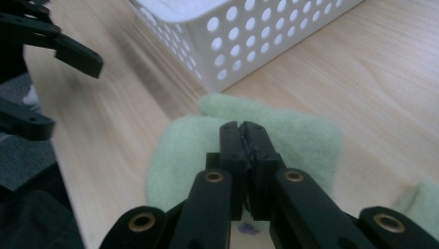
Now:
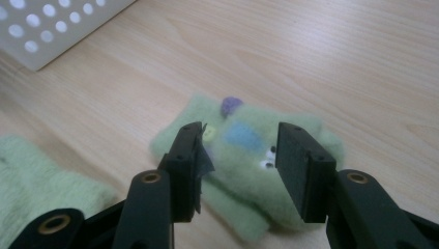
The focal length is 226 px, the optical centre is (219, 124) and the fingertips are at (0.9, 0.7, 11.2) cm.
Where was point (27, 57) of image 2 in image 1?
[214, 84]
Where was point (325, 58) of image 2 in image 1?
out of view
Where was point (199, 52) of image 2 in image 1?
[406, 112]
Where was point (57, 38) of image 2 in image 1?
[242, 67]
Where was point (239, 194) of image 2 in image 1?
out of view
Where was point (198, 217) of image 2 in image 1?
out of view
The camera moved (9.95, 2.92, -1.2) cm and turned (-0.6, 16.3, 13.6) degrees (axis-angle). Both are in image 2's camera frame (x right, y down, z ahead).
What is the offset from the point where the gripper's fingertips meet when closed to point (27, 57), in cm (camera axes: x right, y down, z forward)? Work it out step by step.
Same point in image 1: (214, 84)
Lens distortion: small
Without the rotation = (214, 84) rotated by (0.6, -16.3, -13.6) degrees = (138, 90)
Disparity in x = 138 - 27 = 111 px
Pixels from centre = 138 - 219 = -81 px
Depth = (focal length × move right - pixels from centre × move ahead) / disparity = (226 × 9.95 - (-81) × (-1.2)) / 111 = (2248.7 - 97.2) / 111 = 2151.5 / 111 = 19.4 cm
Right of the camera = (x - centre x) × depth / focal length = (27 - 219) × 19.4 / 226 = -16.5 cm
Down from the camera = (y - centre y) × depth / focal length = (57 - 124) × 19.4 / 226 = -5.8 cm
Offset = (right, down, depth) - fingertips = (-16.5, -5.8, 19.4) - (0.9, 0.7, 11.2) = (-17.4, -6.5, 8.2) cm
Between the fingers? no
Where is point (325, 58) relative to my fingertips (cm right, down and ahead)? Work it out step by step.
Same point in image 1: out of view, so can't triangulate
Depth by eye ≈ 19.7 cm
Right of the camera ≈ 9.4 cm
Down from the camera ≈ -5.8 cm
Offset = (right, down, depth) - fingertips = (9.4, -5.8, 19.7) - (0.9, 0.7, 11.2) = (8.5, -6.5, 8.5) cm
Between the fingers? no
